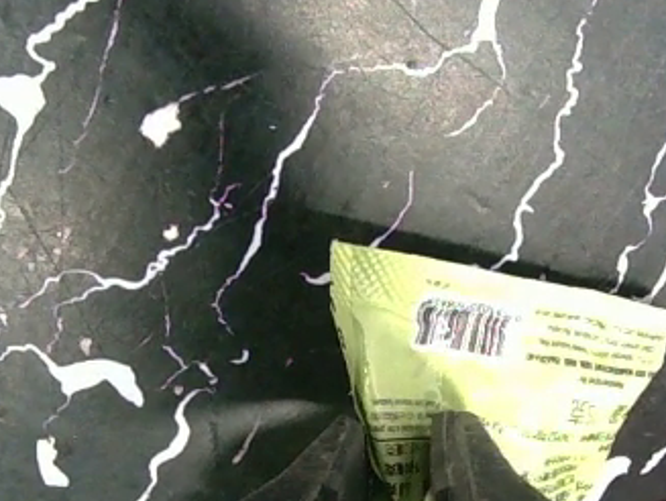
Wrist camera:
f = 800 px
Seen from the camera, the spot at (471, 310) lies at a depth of 14 centimetres.
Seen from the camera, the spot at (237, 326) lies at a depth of 15 centimetres.
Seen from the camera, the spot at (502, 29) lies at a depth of 14 centimetres.
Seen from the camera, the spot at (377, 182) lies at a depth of 14 centimetres.
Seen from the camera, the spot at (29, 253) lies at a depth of 14 centimetres.
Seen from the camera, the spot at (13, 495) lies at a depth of 16 centimetres.
